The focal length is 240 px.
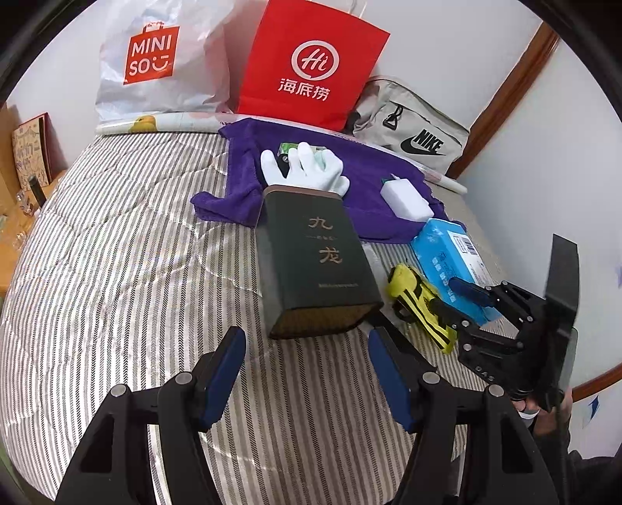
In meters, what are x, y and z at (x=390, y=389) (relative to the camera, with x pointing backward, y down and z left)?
(-0.081, 0.046, -0.032)

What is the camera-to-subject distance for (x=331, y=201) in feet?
0.703

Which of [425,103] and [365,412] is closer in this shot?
[365,412]

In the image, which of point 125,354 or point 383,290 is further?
point 383,290

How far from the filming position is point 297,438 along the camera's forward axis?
150mm

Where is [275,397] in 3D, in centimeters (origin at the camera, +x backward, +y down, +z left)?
(-16.4, 9.7, 2.4)

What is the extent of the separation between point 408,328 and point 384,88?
0.467 metres

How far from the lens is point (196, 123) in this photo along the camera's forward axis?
0.298m

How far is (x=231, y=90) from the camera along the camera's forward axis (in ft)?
1.147

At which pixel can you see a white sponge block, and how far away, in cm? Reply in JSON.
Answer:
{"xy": [406, 200], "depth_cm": 32.6}

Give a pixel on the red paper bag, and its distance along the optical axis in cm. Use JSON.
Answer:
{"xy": [311, 66], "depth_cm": 30.9}

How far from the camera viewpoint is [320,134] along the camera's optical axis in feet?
1.195

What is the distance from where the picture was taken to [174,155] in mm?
274

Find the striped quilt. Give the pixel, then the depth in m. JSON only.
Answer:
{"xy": [117, 241], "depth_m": 0.182}

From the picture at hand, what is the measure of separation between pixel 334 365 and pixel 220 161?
29.4 cm

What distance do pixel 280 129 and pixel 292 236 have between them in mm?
263

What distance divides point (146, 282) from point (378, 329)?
0.614 ft

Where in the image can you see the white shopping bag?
[156, 66]

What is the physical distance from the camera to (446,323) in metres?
0.201

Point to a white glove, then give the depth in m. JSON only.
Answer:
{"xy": [307, 167], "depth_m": 0.259}

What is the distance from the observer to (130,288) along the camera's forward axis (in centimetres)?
16.7

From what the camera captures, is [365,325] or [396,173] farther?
[396,173]
